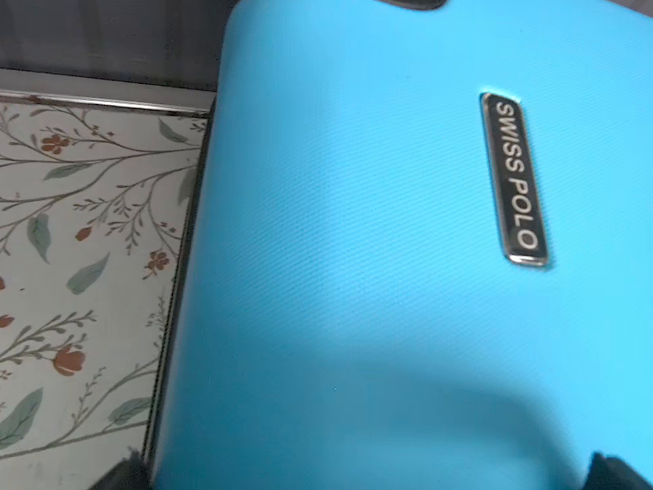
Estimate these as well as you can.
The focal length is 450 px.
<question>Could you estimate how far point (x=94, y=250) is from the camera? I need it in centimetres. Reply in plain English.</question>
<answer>Point (x=94, y=250) sits about 31.5 cm away.</answer>
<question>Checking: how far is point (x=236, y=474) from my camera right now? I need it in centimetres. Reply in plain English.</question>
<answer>About 8.6 cm.</answer>
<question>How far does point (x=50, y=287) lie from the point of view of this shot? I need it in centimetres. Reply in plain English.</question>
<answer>Depth: 29.9 cm.</answer>
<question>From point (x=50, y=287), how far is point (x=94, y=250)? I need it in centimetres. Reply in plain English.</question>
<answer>~3.2 cm</answer>
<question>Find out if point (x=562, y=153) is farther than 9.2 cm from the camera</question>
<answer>yep</answer>
